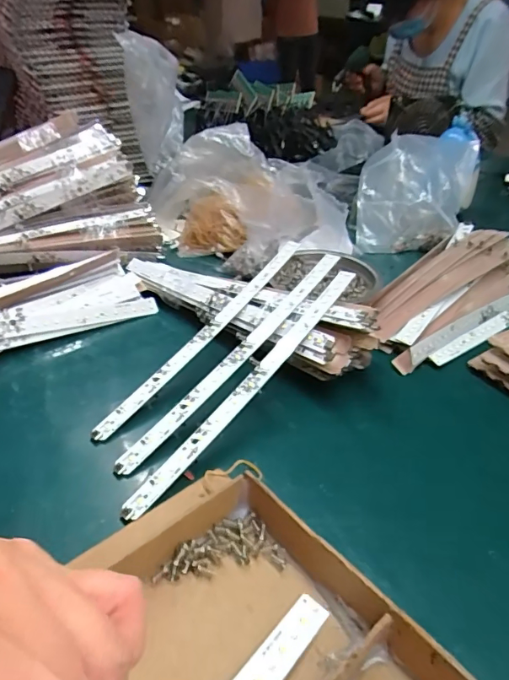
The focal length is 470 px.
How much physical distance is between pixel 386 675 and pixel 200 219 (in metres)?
0.54

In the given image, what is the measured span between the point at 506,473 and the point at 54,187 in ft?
1.82

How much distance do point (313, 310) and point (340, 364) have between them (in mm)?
55

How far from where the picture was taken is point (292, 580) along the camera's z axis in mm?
274

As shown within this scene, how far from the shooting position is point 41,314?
45.6 centimetres

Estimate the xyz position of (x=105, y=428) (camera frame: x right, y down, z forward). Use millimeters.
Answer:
(-116, 69, 366)

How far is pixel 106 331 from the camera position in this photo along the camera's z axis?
48.5 centimetres

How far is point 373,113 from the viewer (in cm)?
118.2

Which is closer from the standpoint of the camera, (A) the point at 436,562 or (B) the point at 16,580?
(B) the point at 16,580

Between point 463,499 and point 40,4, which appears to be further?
point 40,4

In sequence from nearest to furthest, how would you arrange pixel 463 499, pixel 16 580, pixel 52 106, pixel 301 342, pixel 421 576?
pixel 16 580 → pixel 421 576 → pixel 463 499 → pixel 301 342 → pixel 52 106

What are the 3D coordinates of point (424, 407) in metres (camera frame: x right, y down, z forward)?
(0.149, 0.060, 0.413)

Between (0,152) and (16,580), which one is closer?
(16,580)

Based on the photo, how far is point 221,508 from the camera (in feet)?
0.97

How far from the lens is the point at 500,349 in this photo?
0.42m

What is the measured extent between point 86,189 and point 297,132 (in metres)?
0.53

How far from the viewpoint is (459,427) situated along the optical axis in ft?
1.31

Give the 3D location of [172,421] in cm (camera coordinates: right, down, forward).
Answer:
(-6.3, 6.3, 36.3)

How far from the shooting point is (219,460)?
34.3 cm

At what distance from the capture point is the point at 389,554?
0.30 meters

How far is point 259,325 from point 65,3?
60.6 centimetres

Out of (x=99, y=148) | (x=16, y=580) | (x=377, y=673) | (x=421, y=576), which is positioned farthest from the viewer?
(x=99, y=148)

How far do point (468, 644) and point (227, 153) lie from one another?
620 mm
